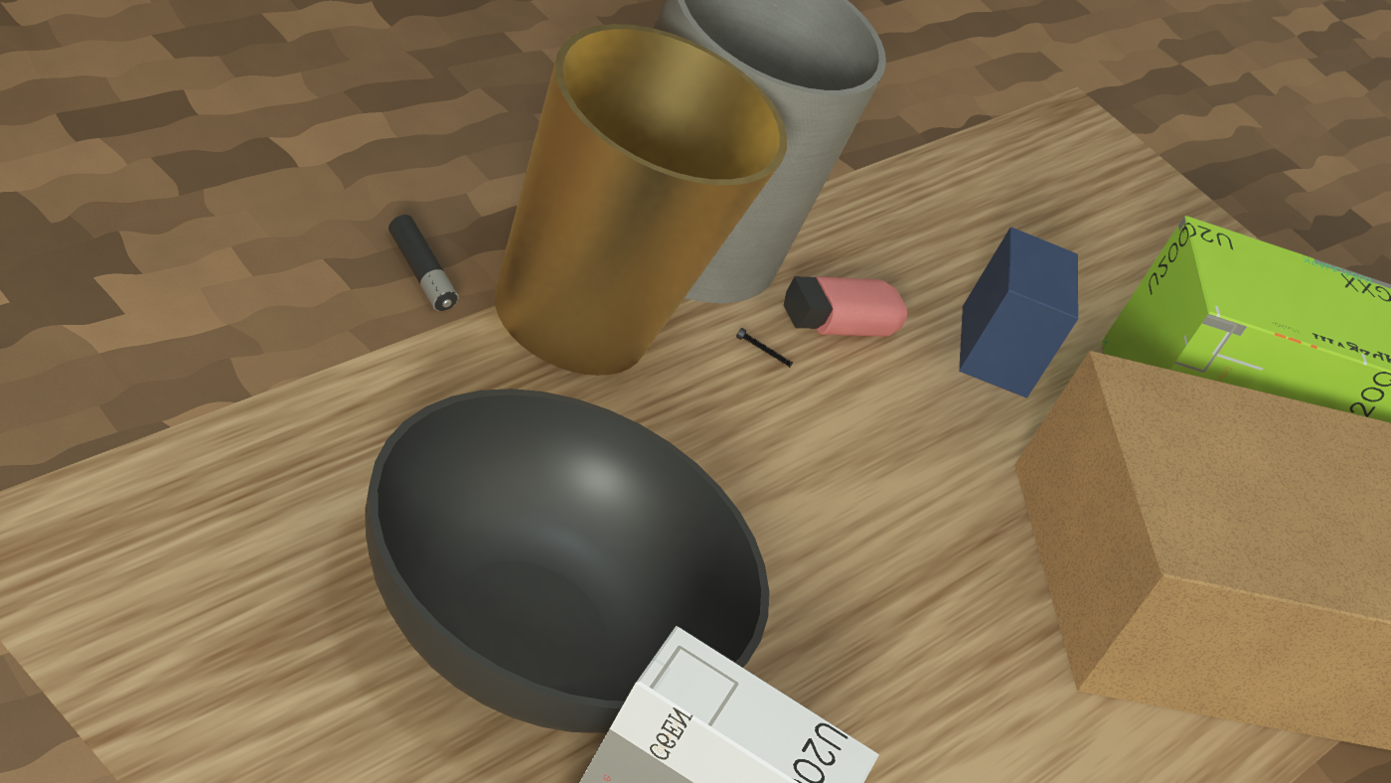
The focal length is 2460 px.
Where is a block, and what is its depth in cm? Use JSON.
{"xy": [1019, 312], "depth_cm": 101.4}
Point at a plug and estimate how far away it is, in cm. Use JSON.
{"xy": [845, 306], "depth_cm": 101.0}
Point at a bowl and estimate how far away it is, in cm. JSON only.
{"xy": [554, 552], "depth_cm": 85.9}
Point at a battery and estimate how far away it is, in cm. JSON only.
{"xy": [423, 262], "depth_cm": 93.9}
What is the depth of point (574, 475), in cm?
86.5
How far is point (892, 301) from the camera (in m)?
1.025
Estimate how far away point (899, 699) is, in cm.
87.9
